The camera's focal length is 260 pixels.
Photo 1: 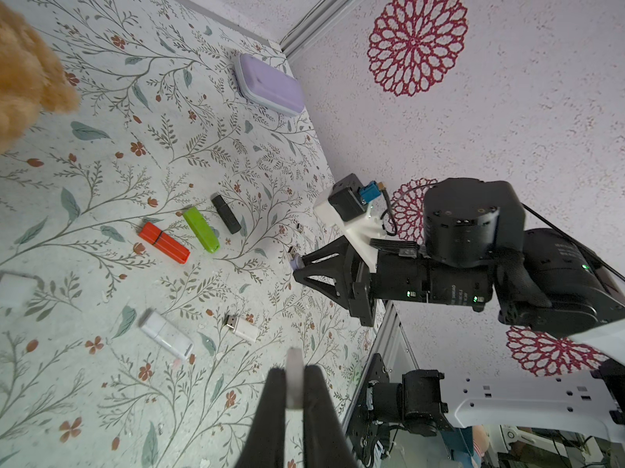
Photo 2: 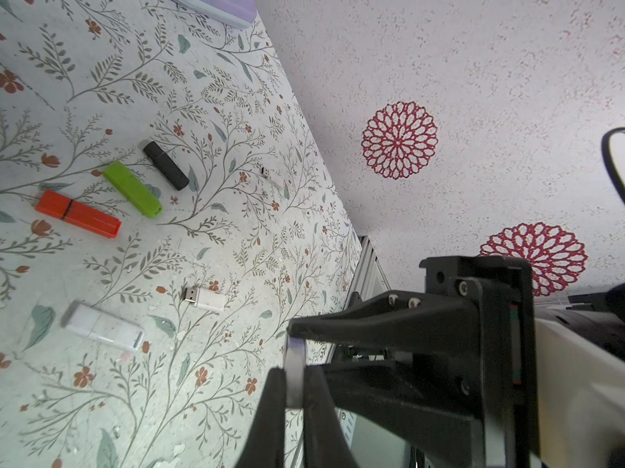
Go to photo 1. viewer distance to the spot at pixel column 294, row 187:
51.0 cm
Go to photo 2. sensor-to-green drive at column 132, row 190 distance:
23.8 cm
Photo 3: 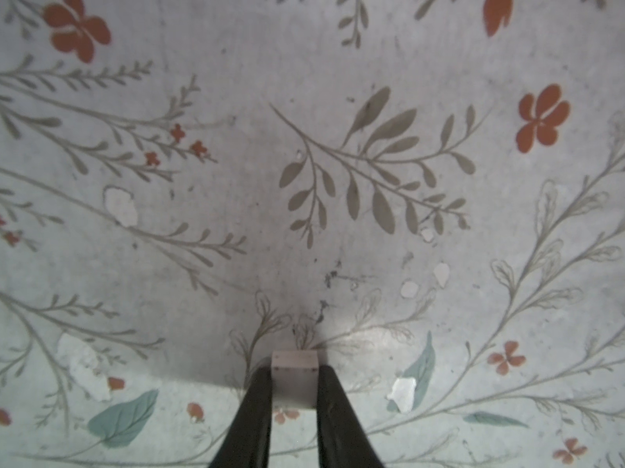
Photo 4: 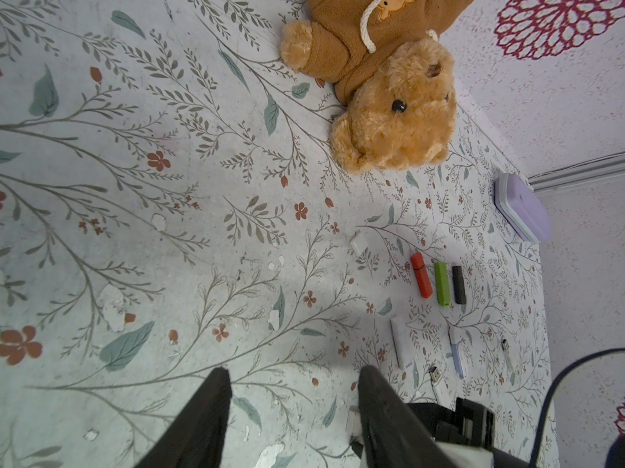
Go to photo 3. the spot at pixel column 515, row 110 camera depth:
7.5 cm
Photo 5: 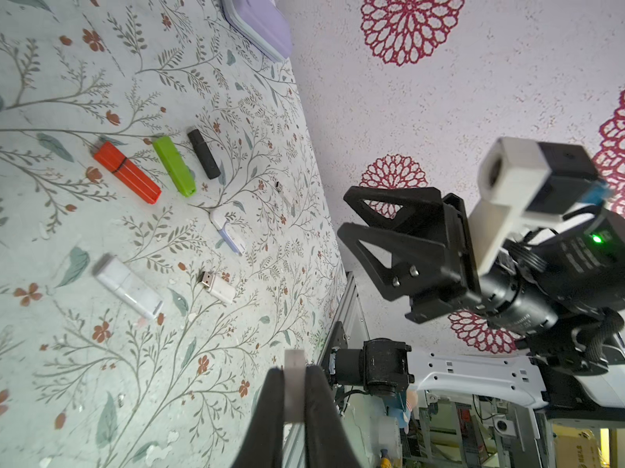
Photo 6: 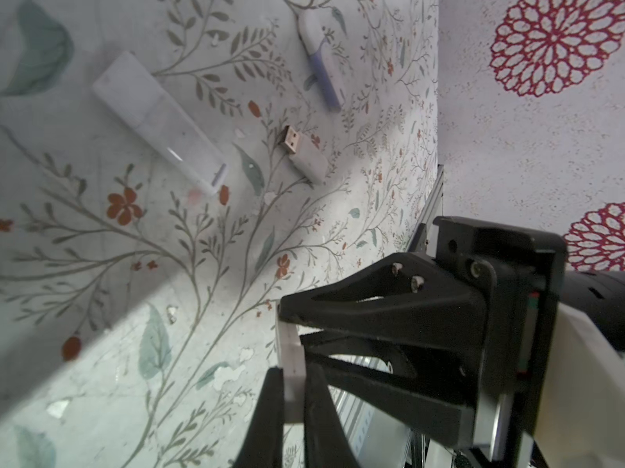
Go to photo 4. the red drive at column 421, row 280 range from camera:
34.5 cm
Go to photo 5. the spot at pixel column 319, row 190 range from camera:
65.3 cm
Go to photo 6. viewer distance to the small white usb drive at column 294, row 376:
8.6 cm
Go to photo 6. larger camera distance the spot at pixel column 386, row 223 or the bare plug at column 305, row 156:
the spot at pixel column 386, row 223
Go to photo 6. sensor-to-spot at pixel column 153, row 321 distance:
10.6 cm
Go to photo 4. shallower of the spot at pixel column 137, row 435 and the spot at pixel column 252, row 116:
the spot at pixel column 137, row 435
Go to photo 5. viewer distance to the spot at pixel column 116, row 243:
19.5 cm
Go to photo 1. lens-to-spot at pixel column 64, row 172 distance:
22.1 cm
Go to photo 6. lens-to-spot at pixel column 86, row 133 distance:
8.2 cm
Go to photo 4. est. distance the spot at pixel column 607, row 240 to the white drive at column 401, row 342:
71.0 cm
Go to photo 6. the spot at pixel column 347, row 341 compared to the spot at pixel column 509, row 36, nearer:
the spot at pixel column 347, row 341
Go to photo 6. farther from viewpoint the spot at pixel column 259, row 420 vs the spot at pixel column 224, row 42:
the spot at pixel column 224, row 42
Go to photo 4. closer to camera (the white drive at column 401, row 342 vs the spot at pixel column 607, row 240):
the white drive at column 401, row 342
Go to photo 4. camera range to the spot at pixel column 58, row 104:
15.8 cm
